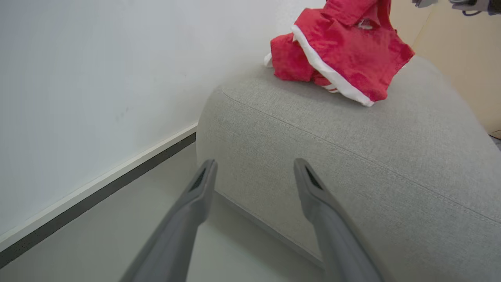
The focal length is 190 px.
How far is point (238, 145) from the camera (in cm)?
32.9
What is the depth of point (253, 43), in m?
0.755
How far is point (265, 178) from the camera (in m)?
0.323
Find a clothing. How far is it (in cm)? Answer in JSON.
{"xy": [344, 51], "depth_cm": 28.1}
